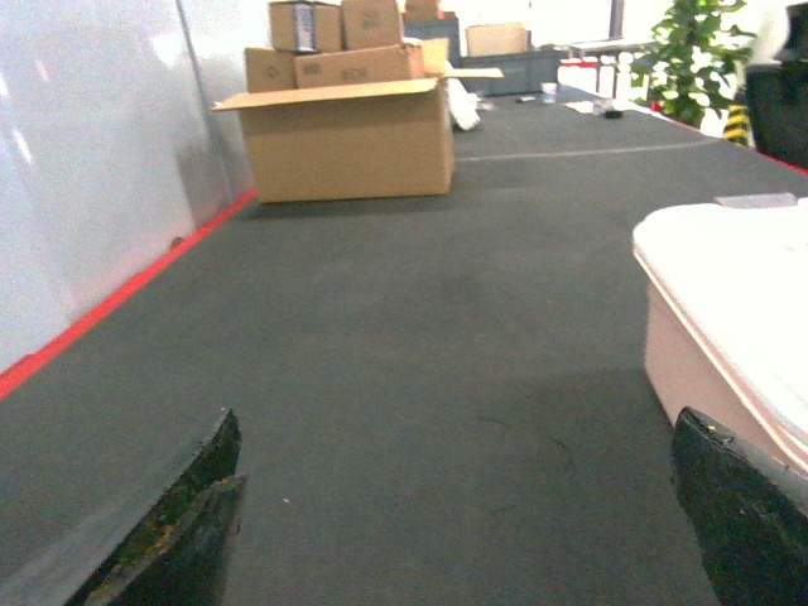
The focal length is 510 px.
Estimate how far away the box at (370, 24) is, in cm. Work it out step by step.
True size ≈ 12.9 cm
Edge pixels: (344, 24), (402, 24)
Size in pixels = 402 − 344 = 58 px
Distance = focal length × true size ÷ size in pixels = 510 × 12.9 ÷ 58 = 113.4 cm
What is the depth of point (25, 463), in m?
0.494
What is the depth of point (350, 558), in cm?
37.0
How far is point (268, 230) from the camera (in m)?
1.055
